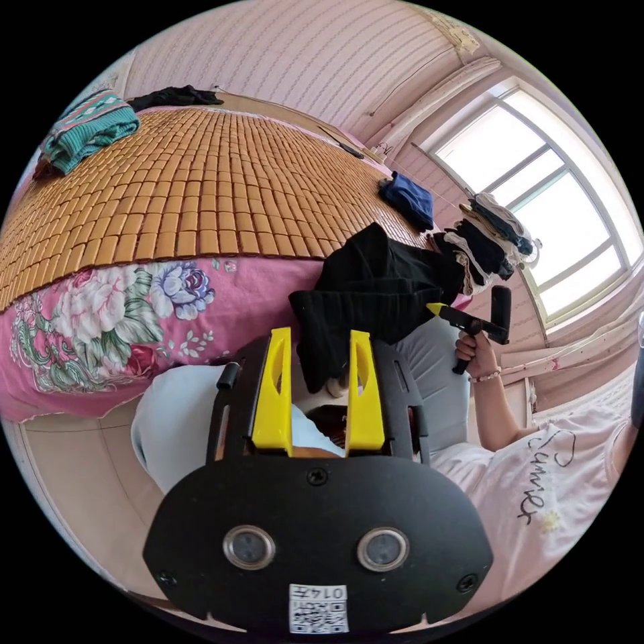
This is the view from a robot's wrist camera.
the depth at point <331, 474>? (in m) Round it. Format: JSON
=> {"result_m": 0.05}
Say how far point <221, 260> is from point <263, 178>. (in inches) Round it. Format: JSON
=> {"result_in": 10}
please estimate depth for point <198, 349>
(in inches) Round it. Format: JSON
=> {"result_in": 7}
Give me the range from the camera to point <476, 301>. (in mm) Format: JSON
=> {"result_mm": 1501}
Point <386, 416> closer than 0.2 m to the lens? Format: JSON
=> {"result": true}
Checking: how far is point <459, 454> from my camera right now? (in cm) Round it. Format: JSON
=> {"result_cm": 30}
